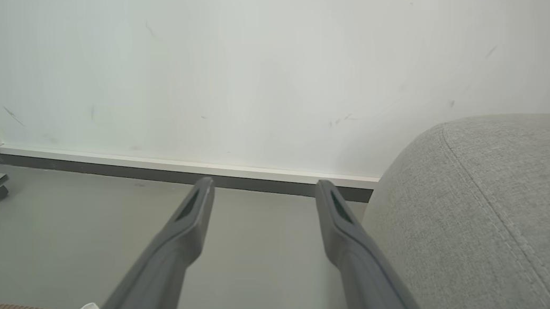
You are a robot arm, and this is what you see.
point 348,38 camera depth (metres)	0.45
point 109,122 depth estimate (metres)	0.62
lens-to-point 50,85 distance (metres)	0.58
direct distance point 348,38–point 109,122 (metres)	0.57
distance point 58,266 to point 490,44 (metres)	0.89
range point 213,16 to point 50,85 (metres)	0.45
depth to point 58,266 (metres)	0.48
